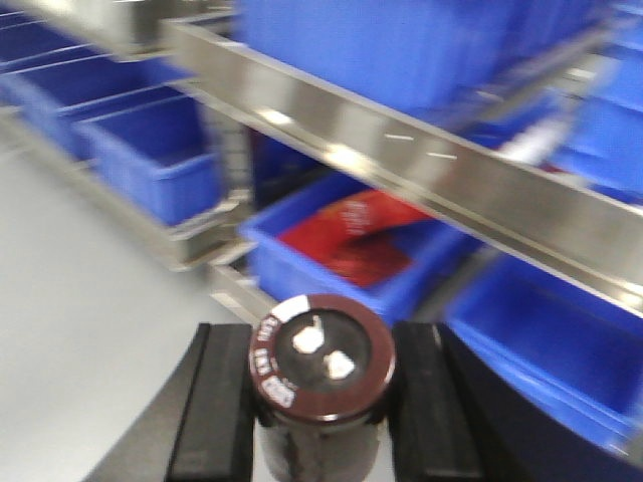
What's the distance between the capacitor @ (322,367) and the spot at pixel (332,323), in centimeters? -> 1.1 cm
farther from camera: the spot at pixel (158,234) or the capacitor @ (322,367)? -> The spot at pixel (158,234)
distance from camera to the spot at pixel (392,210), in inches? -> 47.5 in
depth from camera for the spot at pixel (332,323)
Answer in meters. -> 0.115 m
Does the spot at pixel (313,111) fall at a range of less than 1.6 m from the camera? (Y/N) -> Y
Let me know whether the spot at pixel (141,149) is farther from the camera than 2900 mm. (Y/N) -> N
